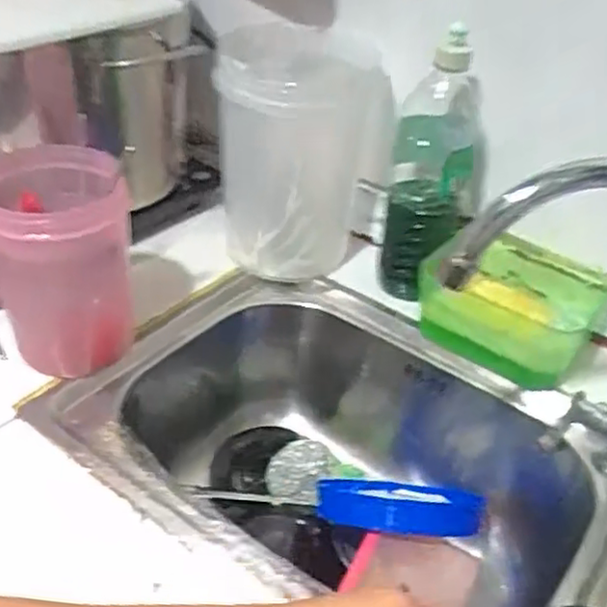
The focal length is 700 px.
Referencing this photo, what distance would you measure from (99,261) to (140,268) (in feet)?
0.647

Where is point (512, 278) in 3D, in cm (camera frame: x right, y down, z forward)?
(21.8, -2.5, 73.5)

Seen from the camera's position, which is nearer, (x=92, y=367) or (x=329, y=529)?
(x=92, y=367)

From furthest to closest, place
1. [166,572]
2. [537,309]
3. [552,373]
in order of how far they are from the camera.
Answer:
[537,309] → [552,373] → [166,572]

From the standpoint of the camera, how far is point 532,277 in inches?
28.58

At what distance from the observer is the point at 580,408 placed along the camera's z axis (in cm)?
61.3

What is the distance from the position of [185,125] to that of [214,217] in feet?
0.402

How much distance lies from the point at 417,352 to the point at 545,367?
0.135 m

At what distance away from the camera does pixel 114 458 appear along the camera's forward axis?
56.2 centimetres

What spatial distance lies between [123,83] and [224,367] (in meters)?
0.353

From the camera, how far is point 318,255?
0.860 meters

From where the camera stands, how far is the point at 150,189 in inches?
36.36

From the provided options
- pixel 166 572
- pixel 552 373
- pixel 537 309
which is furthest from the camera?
pixel 537 309

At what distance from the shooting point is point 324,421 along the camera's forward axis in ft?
2.746

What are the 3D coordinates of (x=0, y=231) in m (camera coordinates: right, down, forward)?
(-0.231, -0.055, 0.535)

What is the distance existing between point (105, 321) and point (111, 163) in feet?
0.445

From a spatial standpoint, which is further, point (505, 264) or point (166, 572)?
point (505, 264)

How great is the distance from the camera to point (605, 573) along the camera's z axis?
52.4cm

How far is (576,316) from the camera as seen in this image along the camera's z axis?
694 millimetres

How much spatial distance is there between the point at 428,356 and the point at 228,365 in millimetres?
283

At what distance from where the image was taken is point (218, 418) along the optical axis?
2.713ft

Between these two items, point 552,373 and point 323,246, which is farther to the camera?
point 323,246

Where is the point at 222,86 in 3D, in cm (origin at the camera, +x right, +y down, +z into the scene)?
(-7.7, -20.4, 67.0)
